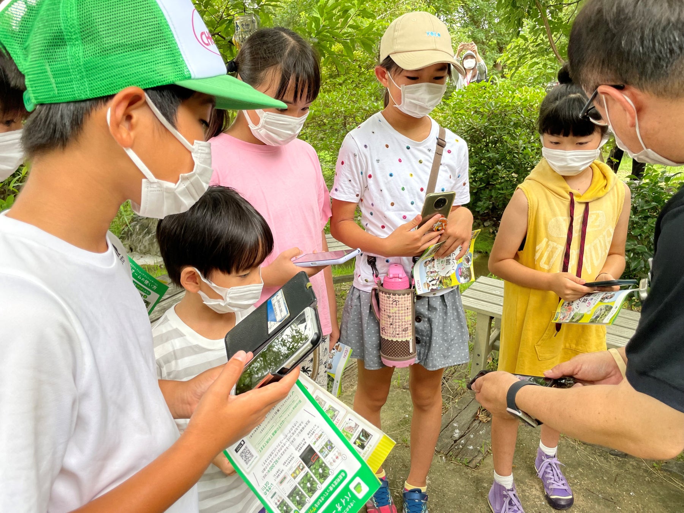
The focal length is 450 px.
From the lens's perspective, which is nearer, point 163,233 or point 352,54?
point 163,233

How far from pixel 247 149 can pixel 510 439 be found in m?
1.97

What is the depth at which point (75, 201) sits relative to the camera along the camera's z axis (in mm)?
883

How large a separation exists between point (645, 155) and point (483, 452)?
2.26 m

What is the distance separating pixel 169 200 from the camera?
3.45ft

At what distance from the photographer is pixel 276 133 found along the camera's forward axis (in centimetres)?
193

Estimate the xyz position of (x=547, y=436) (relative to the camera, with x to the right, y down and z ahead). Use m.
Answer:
(1.21, 1.06, 2.66)

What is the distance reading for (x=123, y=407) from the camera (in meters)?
0.92

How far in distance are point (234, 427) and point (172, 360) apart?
23.6 inches

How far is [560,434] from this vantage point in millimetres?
2990

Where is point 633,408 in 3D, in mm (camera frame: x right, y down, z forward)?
(716, 373, 1112)

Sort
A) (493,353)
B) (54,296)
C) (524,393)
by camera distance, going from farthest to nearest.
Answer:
(493,353), (524,393), (54,296)

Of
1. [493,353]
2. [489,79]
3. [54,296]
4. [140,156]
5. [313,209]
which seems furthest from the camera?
[489,79]

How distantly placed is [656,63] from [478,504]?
2.39m

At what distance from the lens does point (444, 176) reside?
7.30 feet

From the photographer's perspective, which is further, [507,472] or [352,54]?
[352,54]

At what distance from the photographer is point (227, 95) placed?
3.12 feet

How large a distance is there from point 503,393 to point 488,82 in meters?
6.64

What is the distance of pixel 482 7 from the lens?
1293 cm

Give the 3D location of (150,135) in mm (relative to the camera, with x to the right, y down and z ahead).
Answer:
(-401, -254, 945)

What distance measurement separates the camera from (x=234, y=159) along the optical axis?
75.7 inches

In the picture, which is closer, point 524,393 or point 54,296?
point 54,296

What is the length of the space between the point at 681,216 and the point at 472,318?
374 cm
